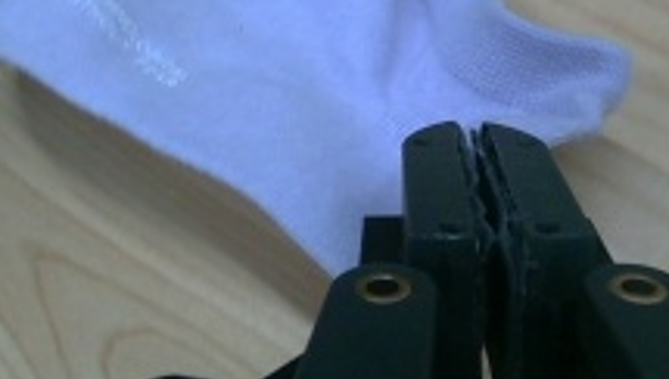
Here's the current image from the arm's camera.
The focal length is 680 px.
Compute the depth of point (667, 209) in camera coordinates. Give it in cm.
12.7
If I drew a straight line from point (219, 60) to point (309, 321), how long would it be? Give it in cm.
5.7
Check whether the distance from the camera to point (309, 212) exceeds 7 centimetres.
Yep.
